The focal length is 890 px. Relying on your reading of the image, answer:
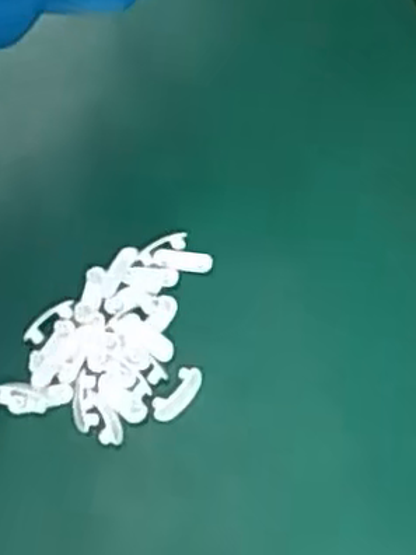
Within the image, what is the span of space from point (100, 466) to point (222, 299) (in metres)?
0.094

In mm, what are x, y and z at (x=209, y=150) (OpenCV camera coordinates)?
(1, -74, 516)

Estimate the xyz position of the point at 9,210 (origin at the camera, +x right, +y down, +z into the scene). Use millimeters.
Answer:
(-121, -41, 546)

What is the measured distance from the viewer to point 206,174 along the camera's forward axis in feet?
1.712

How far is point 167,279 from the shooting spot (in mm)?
426

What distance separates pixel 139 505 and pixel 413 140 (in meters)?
0.252

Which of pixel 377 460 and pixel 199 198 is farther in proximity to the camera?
pixel 199 198

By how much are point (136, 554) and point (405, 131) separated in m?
0.270

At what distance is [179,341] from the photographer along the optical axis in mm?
415

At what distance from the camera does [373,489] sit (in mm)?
392

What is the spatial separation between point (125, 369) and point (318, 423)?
0.090m

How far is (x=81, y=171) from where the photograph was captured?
0.525m

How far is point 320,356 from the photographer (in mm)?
414

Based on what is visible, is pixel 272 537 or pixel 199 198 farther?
pixel 199 198

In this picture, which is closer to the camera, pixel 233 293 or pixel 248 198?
pixel 233 293

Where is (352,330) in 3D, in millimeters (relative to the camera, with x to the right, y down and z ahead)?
(67, 24, 418)

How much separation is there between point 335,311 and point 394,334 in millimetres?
29

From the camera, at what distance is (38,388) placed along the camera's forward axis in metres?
0.406

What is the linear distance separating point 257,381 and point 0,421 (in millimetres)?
115

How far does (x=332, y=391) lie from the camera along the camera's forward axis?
1.332 ft

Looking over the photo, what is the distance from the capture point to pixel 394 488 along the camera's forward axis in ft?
1.282
